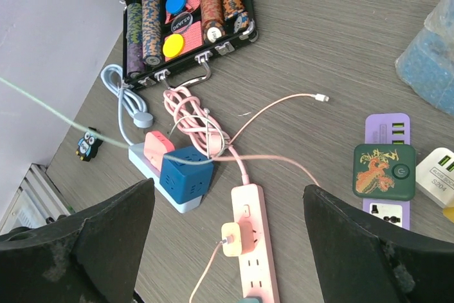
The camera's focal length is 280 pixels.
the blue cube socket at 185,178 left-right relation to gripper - Left.
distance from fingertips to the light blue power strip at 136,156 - 0.394 metres.
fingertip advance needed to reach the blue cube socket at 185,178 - 0.148 metres.
